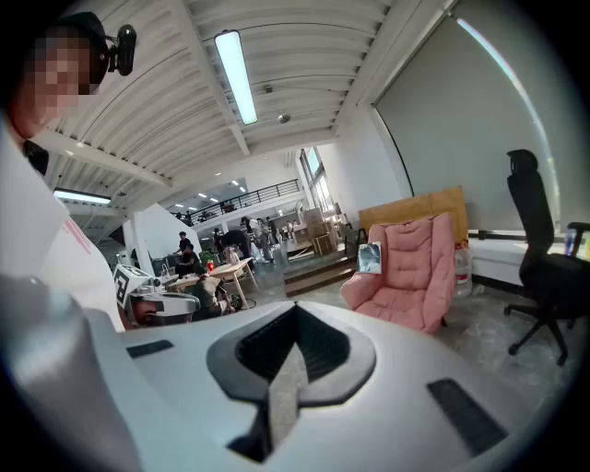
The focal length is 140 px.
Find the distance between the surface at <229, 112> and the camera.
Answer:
133.8 cm
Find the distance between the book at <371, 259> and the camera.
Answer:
93.2 cm
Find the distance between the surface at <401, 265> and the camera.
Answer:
86.7 cm
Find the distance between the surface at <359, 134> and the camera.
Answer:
197.3 cm
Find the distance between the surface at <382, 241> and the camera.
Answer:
101.6 cm
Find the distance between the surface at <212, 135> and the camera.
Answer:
176.7 cm
